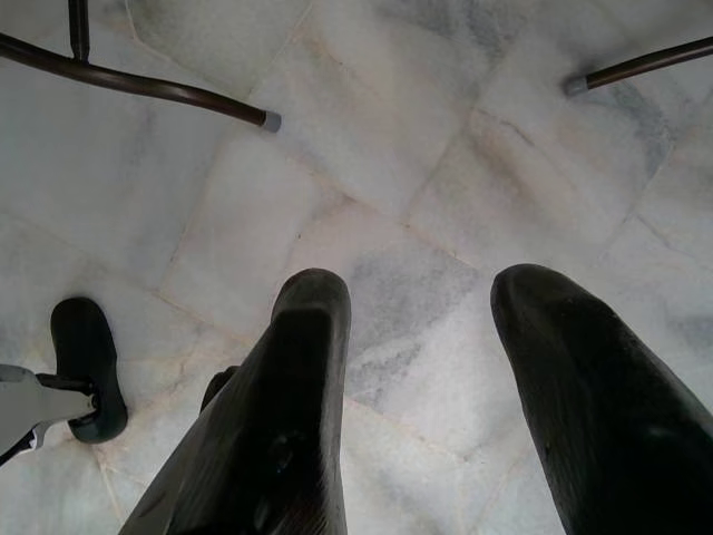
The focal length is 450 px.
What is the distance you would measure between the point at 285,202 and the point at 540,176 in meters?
0.36

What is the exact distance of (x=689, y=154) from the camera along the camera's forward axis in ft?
2.19

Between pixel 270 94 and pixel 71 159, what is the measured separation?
0.28 m

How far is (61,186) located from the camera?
593mm

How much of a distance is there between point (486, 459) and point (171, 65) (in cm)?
69.7

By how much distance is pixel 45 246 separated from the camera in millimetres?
594

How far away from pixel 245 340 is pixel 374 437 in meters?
0.23

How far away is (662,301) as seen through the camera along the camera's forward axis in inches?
26.04

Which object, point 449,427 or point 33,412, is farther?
point 449,427

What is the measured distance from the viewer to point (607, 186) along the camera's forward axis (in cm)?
65.3

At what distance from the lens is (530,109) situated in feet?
2.10

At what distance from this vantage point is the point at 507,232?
641 mm

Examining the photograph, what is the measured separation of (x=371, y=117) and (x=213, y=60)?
0.738ft

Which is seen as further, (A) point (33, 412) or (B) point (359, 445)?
(B) point (359, 445)

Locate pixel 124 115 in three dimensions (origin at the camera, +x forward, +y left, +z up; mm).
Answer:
(597, 312, 196)

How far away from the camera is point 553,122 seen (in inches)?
25.37

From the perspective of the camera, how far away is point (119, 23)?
1.937 ft

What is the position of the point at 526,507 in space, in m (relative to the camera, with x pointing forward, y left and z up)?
(0.647, -0.241, -0.353)

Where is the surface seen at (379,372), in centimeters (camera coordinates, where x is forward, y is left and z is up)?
(63.1, -2.9, -15.4)

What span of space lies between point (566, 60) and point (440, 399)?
1.692 feet
